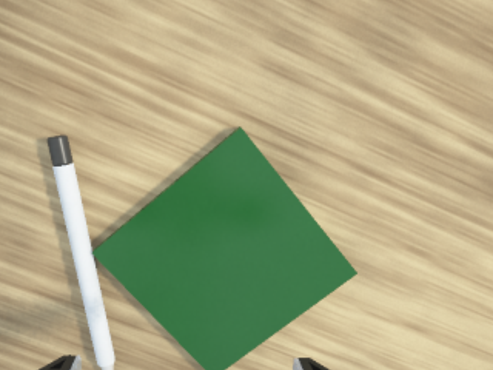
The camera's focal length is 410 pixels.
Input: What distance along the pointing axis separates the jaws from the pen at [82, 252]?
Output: Roughly 7.9 cm
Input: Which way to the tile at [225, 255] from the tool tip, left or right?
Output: Right
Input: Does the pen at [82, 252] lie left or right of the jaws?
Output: Left
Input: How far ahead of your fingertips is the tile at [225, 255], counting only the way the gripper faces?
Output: Roughly 8.1 cm
